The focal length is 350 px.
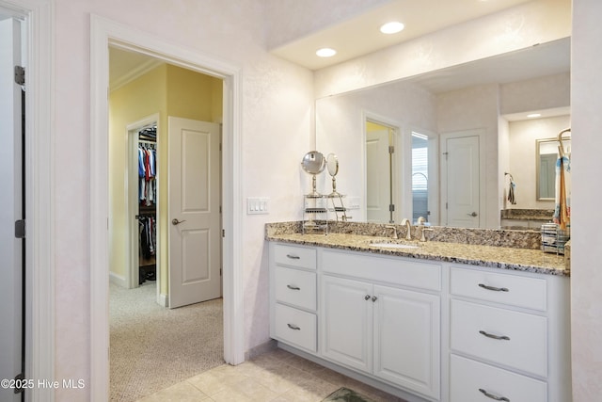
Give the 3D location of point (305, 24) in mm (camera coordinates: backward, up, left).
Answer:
(-2445, 1237, -30)

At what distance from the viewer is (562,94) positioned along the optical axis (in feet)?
6.14

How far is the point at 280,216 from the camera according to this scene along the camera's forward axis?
278 cm

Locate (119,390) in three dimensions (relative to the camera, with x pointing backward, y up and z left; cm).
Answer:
(-209, -113, 108)

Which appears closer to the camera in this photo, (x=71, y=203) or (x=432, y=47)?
(x=71, y=203)

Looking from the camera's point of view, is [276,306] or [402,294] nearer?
[402,294]

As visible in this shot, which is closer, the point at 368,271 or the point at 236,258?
the point at 368,271

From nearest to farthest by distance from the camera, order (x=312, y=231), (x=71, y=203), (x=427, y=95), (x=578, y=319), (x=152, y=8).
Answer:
(x=578, y=319) → (x=71, y=203) → (x=152, y=8) → (x=427, y=95) → (x=312, y=231)

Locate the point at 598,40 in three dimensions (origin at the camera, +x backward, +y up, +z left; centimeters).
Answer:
(-133, 61, -113)

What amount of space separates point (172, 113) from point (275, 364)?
2.75 meters

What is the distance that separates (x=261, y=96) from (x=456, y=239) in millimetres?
1715

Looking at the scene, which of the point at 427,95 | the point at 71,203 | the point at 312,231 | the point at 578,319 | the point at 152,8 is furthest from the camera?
the point at 312,231

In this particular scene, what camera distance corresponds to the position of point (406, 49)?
96.0 inches

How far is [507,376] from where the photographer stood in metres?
1.57

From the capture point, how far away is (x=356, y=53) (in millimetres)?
2654

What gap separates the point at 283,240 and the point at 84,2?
5.89 feet

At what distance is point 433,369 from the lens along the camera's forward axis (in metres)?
1.81

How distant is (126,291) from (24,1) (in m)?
3.52

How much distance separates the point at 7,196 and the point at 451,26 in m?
2.61

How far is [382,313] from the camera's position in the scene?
6.56 feet

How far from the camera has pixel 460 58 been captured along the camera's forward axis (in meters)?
2.19

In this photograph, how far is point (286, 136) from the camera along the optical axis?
112 inches

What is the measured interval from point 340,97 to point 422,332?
6.26 feet
